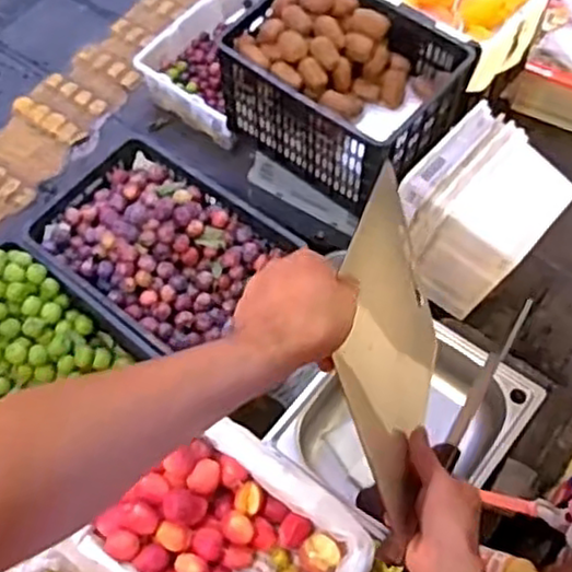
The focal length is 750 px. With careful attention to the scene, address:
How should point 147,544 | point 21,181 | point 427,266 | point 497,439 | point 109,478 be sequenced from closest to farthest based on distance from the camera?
point 109,478 < point 147,544 < point 497,439 < point 427,266 < point 21,181

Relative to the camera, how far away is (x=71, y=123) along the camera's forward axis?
2.116 meters

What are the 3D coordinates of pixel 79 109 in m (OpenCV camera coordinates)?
(-0.594, -0.504, 2.129)

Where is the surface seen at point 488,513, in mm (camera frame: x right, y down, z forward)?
(345, 391, 1284)

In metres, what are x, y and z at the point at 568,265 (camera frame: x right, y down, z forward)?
(0.634, -0.045, 1.730)

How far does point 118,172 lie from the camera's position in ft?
5.081

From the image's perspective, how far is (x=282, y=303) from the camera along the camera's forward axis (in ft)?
1.593

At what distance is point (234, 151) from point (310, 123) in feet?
1.340

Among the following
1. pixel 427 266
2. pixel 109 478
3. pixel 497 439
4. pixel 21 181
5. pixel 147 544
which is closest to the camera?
pixel 109 478

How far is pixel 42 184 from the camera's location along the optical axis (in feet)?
6.744

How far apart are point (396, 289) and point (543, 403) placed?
715 mm

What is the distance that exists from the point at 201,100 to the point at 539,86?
0.879 meters

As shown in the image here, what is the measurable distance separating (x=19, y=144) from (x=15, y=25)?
48.2 cm

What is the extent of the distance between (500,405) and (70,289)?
834 millimetres

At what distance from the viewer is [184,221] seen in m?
1.426

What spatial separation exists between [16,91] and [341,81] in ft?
3.515

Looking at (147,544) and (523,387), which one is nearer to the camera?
(147,544)

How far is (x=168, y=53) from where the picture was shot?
2061mm

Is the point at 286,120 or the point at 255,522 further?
the point at 286,120

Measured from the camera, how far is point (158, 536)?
1.045m

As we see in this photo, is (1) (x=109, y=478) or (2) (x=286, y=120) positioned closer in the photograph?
(1) (x=109, y=478)

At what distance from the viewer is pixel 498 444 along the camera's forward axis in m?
1.335

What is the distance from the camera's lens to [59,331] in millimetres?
1382
